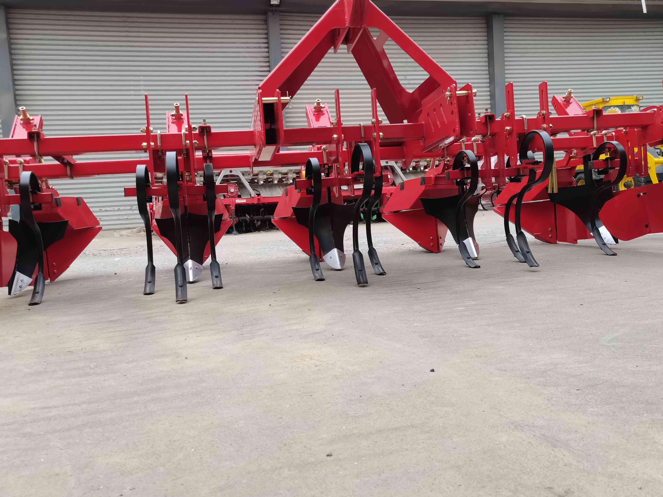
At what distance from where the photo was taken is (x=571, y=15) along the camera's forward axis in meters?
13.1

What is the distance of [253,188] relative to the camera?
10925 mm

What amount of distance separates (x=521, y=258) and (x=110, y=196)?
9.18 meters

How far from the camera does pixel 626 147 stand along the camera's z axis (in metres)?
5.22

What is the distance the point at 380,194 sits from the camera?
3.97 metres

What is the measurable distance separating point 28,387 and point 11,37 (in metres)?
10.9

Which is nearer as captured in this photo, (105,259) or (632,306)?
(632,306)

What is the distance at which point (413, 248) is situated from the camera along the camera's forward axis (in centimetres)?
625

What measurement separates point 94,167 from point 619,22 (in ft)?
42.3

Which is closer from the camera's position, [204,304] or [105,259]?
[204,304]

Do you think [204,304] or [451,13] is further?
[451,13]

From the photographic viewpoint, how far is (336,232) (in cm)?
459

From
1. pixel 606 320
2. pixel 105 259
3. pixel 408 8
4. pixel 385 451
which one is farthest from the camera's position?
pixel 408 8

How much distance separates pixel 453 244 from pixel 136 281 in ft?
11.1

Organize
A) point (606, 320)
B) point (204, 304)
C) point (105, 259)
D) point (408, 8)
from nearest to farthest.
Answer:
point (606, 320) < point (204, 304) < point (105, 259) < point (408, 8)

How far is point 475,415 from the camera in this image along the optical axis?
164cm

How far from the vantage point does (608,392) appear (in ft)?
5.78

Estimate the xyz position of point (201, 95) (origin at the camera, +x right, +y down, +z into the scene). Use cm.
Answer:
(-260, -306, 1169)

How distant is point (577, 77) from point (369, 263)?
34.4ft

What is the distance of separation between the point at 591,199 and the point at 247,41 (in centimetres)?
863

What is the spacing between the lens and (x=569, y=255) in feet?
15.9

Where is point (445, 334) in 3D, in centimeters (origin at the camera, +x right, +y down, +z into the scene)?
(51, 38, 257)

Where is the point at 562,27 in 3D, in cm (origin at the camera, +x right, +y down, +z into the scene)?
(515, -493, 1309)
